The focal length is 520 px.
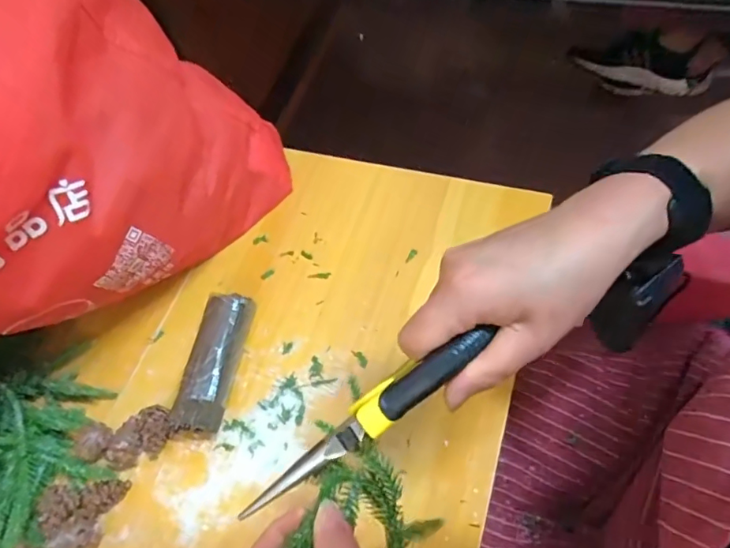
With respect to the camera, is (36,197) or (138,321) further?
(138,321)

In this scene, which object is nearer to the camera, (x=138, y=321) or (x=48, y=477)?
(x=48, y=477)

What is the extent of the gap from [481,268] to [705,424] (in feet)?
0.440

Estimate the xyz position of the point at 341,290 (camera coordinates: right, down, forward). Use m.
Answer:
(-0.020, 0.015, 0.447)

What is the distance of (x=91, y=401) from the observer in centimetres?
43.3

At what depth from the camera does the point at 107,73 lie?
374 mm

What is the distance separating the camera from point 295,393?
0.405 meters

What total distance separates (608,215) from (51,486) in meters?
0.413

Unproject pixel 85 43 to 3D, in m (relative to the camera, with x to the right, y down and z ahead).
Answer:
(-0.188, -0.156, 0.362)

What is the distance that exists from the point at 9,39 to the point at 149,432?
0.880 feet

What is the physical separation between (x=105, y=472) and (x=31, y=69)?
0.281 meters

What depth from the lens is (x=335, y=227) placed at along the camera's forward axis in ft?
1.572

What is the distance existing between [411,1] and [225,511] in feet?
1.780

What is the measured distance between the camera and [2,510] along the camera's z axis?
0.360 metres

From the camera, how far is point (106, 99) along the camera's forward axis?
1.216 ft

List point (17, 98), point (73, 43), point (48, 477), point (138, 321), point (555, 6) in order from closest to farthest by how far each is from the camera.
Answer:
point (17, 98)
point (73, 43)
point (48, 477)
point (138, 321)
point (555, 6)

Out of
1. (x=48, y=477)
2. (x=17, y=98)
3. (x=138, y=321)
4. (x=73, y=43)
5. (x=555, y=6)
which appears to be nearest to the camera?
(x=17, y=98)

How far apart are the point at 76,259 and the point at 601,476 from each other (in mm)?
410

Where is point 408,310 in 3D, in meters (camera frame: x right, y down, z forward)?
(0.037, 0.031, 0.436)

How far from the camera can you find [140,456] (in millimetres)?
399

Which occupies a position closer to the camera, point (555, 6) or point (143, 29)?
point (143, 29)

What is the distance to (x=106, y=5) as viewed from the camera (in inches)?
15.14

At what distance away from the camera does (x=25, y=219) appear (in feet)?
1.037
